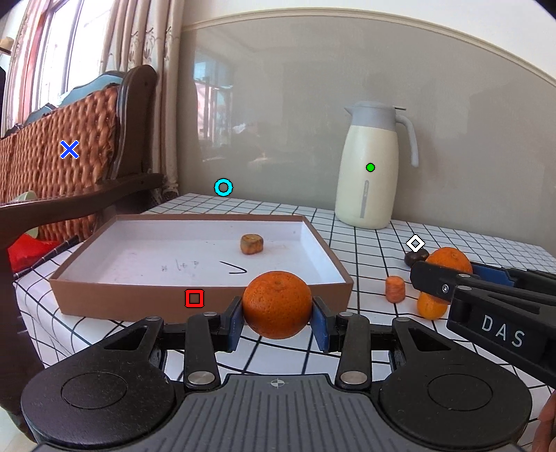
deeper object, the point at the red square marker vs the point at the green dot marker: The point at the green dot marker.
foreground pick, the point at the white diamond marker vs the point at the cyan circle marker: The point at the white diamond marker.
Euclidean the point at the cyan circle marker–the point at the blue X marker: 53.1 cm.
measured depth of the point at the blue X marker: 57.7 cm.
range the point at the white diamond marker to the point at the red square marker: 42.9 cm.
